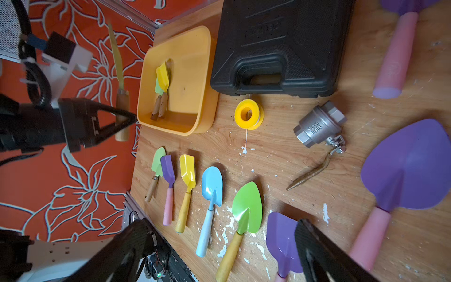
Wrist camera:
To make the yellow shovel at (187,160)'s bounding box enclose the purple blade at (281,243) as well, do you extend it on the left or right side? Right.
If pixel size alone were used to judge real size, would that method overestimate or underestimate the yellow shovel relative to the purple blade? Underestimate.
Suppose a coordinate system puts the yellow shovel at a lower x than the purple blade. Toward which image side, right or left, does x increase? Right.
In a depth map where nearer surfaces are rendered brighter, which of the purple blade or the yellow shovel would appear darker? The yellow shovel.
